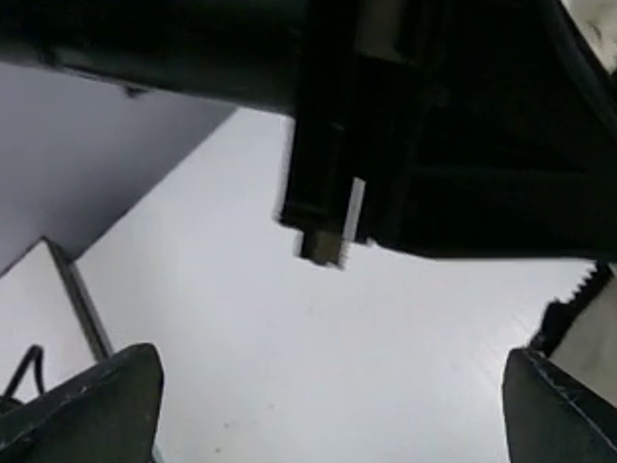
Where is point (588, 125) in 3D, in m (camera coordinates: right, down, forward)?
(0.063, -0.024, 0.171)

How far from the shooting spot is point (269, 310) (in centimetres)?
57.2

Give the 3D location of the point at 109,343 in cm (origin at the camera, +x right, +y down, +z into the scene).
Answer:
(-16.3, 9.3, 64.5)

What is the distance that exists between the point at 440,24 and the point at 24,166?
62.1cm

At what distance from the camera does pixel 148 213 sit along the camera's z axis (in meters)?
0.703

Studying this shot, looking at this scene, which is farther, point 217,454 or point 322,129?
point 217,454

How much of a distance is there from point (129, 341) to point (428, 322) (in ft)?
0.867

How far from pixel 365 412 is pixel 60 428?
40.0 cm

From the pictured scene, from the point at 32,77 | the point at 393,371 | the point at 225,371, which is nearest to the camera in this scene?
the point at 393,371

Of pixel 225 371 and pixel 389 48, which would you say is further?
pixel 225 371

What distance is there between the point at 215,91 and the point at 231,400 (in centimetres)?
40.7

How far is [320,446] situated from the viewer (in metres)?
0.492

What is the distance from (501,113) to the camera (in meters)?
0.169

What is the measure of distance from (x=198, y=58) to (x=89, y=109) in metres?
0.568

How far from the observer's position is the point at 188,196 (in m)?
0.685

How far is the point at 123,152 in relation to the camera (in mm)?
739

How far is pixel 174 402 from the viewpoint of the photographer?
1.886 feet

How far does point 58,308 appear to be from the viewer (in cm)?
68.7

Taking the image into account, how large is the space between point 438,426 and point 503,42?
0.335 meters

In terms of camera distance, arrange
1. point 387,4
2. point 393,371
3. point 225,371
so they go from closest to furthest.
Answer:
point 387,4, point 393,371, point 225,371

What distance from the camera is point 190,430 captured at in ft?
1.817

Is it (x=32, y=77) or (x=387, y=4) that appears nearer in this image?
(x=387, y=4)

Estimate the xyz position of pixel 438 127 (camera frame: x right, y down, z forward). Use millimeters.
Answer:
(28, -23, 168)
